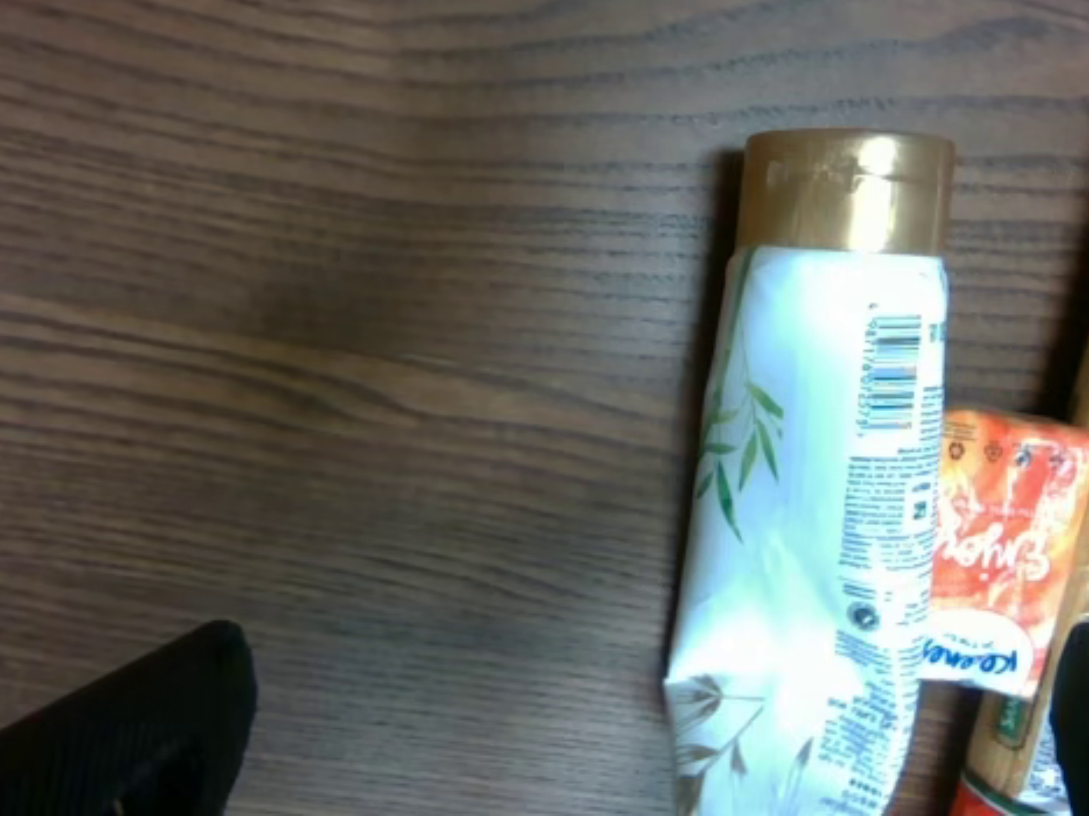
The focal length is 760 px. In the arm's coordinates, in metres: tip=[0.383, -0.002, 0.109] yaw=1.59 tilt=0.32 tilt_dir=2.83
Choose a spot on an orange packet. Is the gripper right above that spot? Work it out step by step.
Orange packet: at (1020, 462)
Where the gripper would land: (596, 454)
Offset right in the picture: about 0.107 m
Offset up in the picture: about 0.002 m
Picture right, in the arm's axes = (cos(yaw), sin(yaw)) = (cos(1.59), sin(1.59)) = (-0.019, 1.000)
Picture up, in the arm's axes = (-sin(yaw), cos(yaw)) = (-1.000, -0.019)
Move = offset right * picture right + offset up * picture up = 0.107 * (-0.019, 1.000) + 0.002 * (-1.000, -0.019) = (-0.004, 0.107) m
Goal = tip + move = (0.383, -0.002) + (-0.004, 0.107) = (0.379, 0.105) m
Length of the move = sqrt((-0.004)^2 + 0.107^2) = 0.107 m
Lined up (within 0.02 m)? 0.107 >= 0.02, so no
